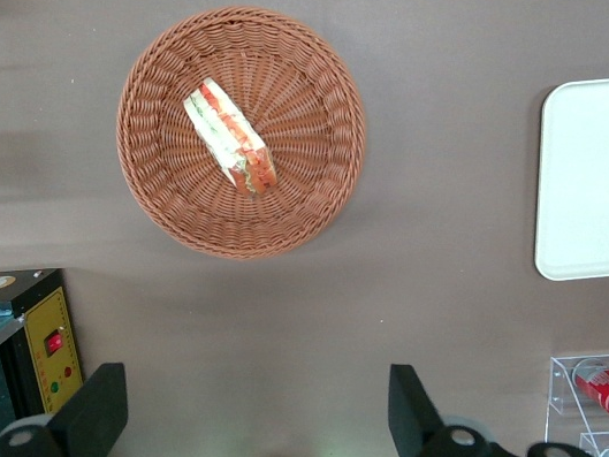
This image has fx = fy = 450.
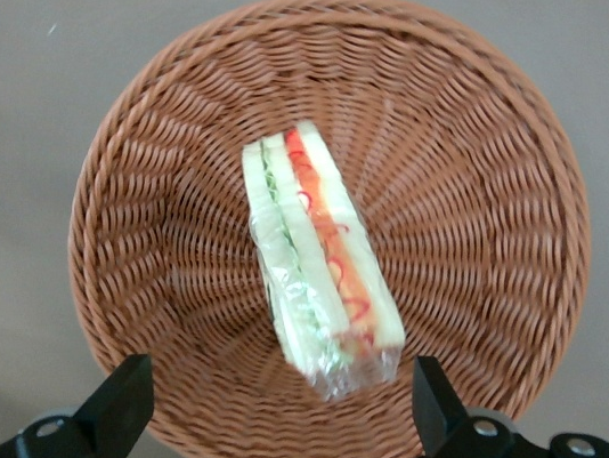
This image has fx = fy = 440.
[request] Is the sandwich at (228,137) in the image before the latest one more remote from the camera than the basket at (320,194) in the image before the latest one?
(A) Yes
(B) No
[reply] B
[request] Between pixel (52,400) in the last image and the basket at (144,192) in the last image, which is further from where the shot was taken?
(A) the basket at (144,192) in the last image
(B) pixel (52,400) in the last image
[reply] B
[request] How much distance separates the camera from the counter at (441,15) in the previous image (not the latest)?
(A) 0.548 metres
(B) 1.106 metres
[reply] A
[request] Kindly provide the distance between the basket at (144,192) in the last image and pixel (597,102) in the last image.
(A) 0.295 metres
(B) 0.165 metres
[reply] A
